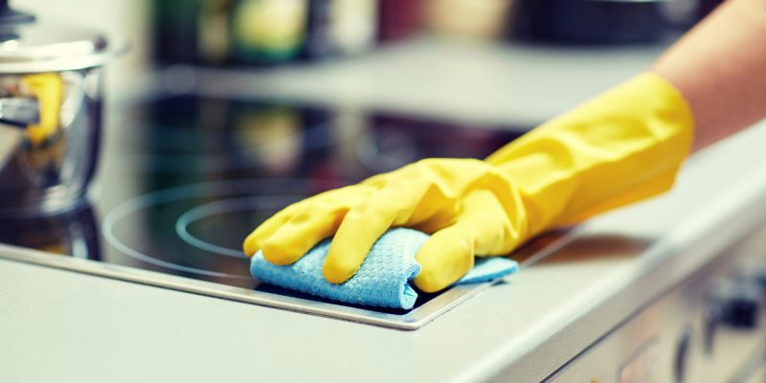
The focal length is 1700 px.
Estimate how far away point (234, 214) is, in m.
1.13
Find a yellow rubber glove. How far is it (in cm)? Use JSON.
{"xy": [497, 189], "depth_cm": 101.2}
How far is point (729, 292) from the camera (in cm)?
120.1
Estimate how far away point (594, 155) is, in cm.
103.4
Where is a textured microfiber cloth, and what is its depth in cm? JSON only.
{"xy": [372, 274], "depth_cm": 91.4}
